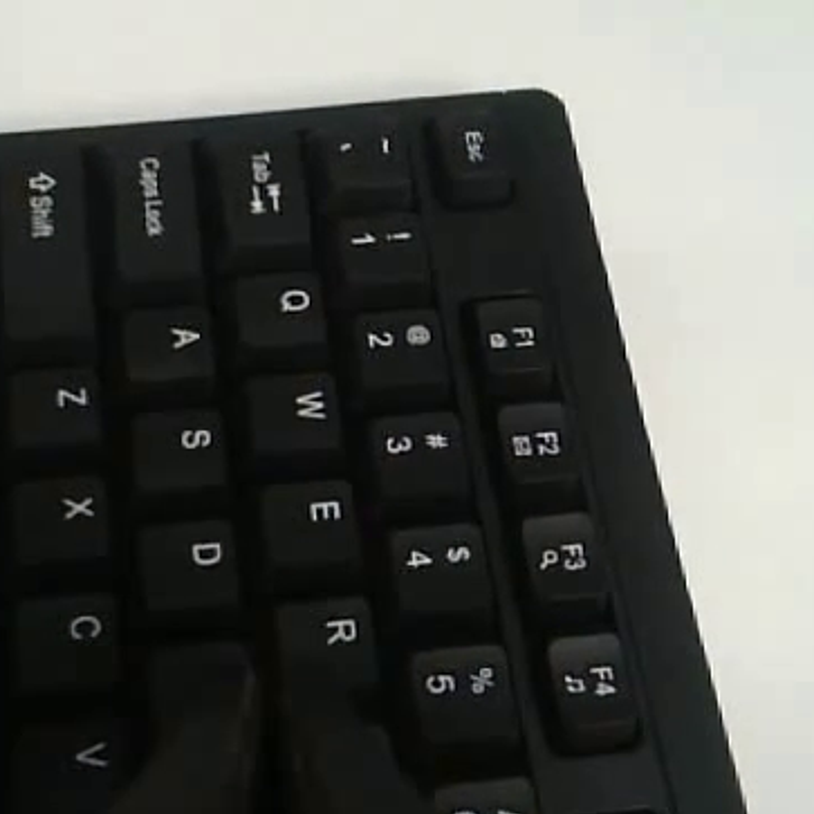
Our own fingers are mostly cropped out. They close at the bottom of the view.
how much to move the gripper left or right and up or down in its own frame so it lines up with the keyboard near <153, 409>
Move the gripper 17 mm to the left and 25 mm up.
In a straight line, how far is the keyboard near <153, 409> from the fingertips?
73 mm from the fingertips.
